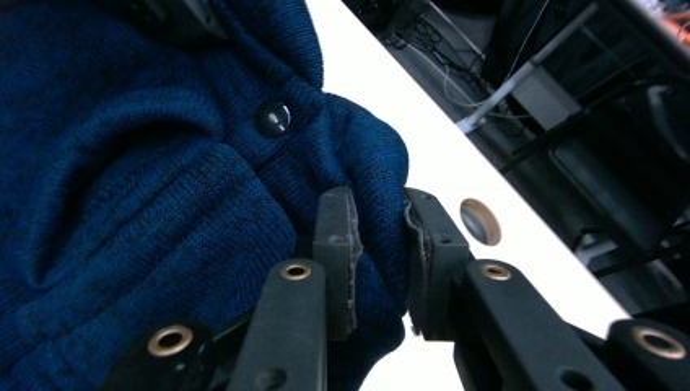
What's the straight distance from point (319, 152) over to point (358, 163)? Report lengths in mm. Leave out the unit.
11
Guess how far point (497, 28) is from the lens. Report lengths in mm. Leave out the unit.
1813
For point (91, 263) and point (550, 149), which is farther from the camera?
point (550, 149)
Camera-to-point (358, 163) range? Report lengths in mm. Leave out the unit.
94
